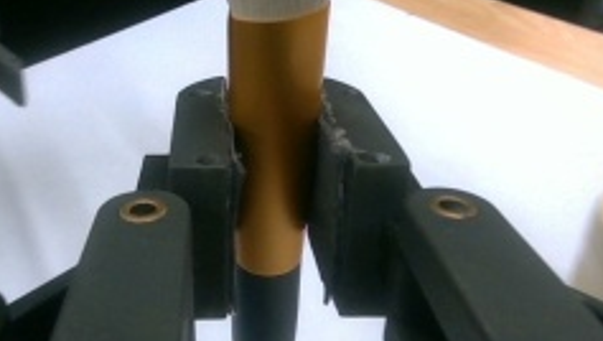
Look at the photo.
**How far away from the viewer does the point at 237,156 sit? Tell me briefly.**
About 9.7 centimetres.

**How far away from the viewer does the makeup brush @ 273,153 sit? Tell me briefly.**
About 9.7 centimetres.

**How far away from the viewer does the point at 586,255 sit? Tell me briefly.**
About 18.9 centimetres.

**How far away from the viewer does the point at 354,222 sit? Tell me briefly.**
About 8.5 centimetres.

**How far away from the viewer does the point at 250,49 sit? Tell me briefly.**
About 8.9 centimetres.

